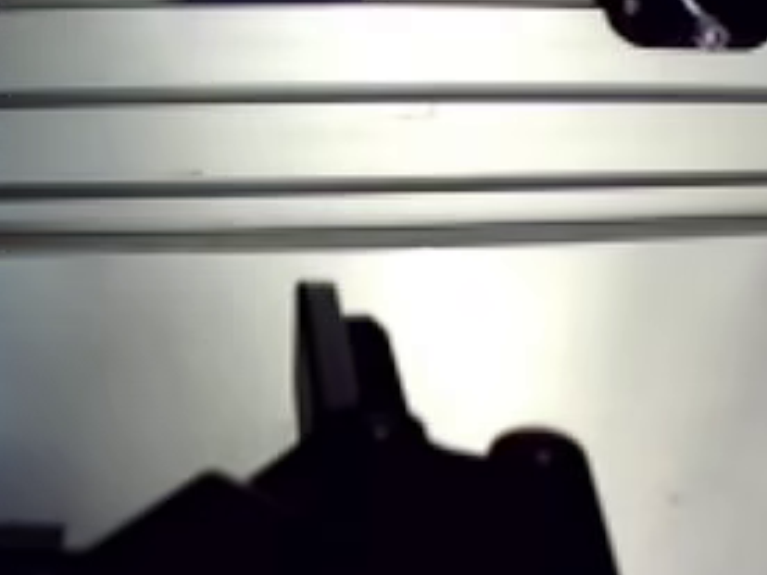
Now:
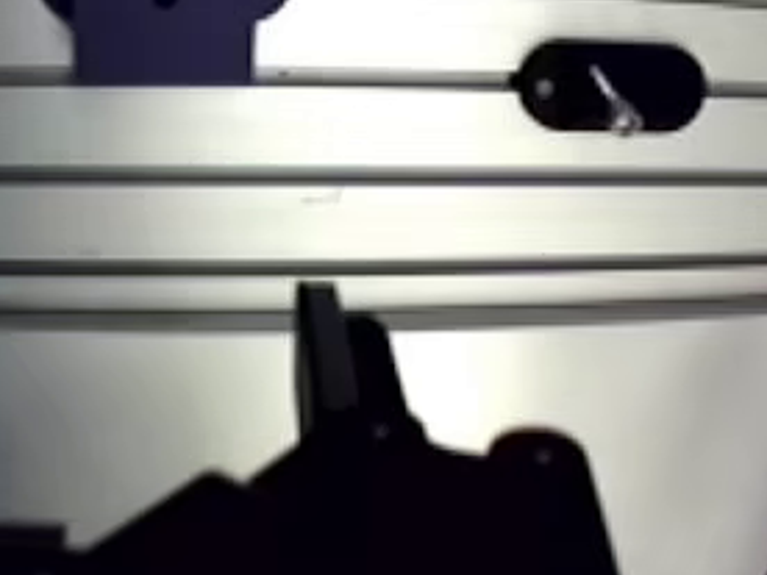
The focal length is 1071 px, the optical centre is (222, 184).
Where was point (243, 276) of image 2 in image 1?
[343, 193]
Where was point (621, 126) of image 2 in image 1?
[706, 42]
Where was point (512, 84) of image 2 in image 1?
[599, 2]
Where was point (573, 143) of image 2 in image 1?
[657, 59]
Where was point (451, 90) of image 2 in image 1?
[541, 7]
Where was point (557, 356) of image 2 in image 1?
[639, 272]
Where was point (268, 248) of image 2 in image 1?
[366, 165]
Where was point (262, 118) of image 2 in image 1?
[359, 35]
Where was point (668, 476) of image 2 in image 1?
[746, 392]
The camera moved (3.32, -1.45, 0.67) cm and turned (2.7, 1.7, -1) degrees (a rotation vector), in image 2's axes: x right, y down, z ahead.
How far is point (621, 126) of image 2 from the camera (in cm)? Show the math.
Same point in image 1: (706, 42)
Lens distortion: too large to triangulate
Depth ≈ 48.2 cm
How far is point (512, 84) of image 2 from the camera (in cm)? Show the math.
Same point in image 1: (599, 2)
Lens distortion: too large to triangulate
Depth ≈ 51.9 cm
